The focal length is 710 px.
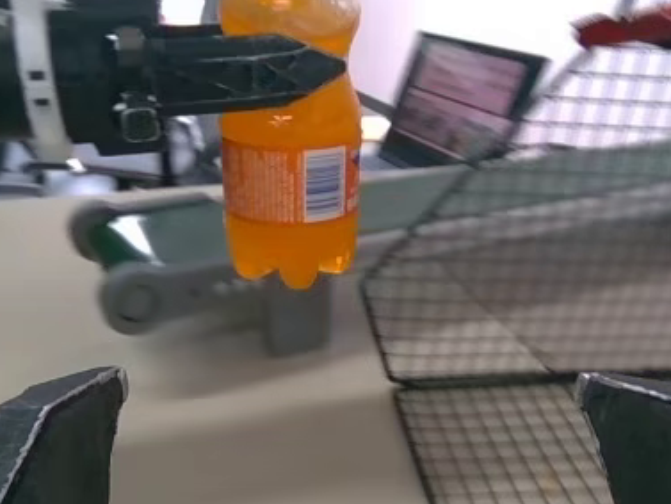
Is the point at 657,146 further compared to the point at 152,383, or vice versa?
the point at 657,146

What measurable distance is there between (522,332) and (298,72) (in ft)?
0.866

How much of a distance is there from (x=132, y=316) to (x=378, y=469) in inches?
5.97

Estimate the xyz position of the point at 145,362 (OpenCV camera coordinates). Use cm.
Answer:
(-11.5, 6.6, 41.4)

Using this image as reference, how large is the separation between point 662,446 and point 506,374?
346 mm

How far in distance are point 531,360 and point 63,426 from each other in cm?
39.4

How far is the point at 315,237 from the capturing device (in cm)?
31.6

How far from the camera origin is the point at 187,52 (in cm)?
26.4

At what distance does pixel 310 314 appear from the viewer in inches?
16.85

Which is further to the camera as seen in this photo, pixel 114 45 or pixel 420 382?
pixel 420 382

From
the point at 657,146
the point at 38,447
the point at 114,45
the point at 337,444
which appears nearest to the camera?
the point at 38,447

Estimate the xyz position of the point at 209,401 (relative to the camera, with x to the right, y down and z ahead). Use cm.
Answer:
(-7.1, 8.4, 38.5)

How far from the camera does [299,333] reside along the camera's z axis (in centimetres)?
42.8

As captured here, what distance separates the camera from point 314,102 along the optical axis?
0.949ft

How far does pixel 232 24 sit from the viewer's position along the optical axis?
0.291 m

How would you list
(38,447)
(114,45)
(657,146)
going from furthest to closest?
(657,146)
(114,45)
(38,447)

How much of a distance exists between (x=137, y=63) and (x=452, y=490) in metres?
0.237

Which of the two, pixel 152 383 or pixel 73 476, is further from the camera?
pixel 152 383

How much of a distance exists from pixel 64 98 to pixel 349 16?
117 millimetres

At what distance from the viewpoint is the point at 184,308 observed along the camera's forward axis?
1.252ft

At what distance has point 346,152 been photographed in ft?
1.002

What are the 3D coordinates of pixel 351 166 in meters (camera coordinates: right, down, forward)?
(0.007, -0.037, 0.313)

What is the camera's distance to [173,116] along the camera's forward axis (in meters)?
0.274
